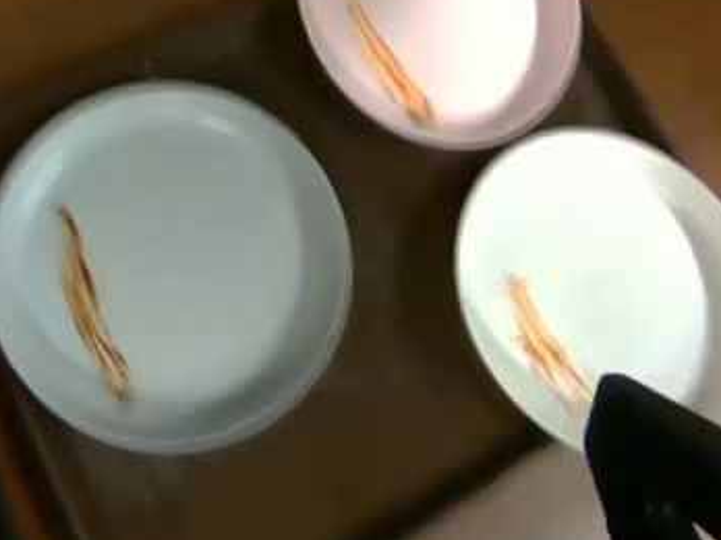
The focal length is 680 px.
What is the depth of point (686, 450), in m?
0.071
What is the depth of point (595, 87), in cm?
44.5
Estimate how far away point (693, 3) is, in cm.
47.8
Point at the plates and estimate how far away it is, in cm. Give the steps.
Location: (168, 261)
Edges: (165, 81), (165, 454)
Size in pixels = 454 - 81 = 373 px
Actual size ~ 19.5 cm
Depth = focal length * actual size / size in pixels = 680 * 19.5 / 373 = 35.5 cm
